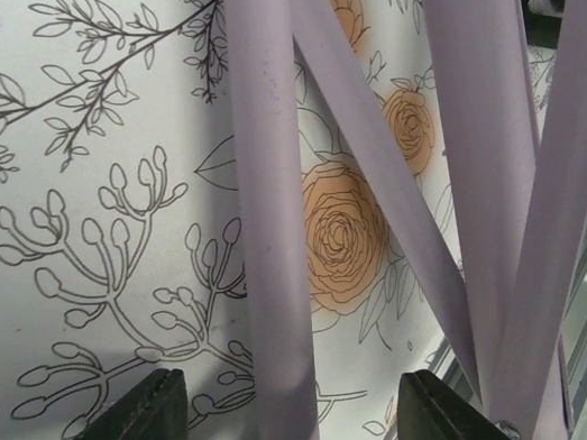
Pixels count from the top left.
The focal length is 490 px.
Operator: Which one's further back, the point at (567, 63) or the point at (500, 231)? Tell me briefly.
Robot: The point at (500, 231) lies farther out.
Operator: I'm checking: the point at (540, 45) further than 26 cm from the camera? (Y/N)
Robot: N
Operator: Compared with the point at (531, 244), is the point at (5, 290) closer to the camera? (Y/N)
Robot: Y
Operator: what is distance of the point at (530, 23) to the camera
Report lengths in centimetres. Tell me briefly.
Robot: I'd say 17.0 cm.
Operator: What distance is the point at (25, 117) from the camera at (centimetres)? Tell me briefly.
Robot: Roughly 7.9 cm.
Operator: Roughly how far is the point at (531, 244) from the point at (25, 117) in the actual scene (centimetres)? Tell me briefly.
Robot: Around 9.9 cm.
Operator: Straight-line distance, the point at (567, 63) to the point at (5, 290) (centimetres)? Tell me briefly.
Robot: They're about 10.6 cm apart.
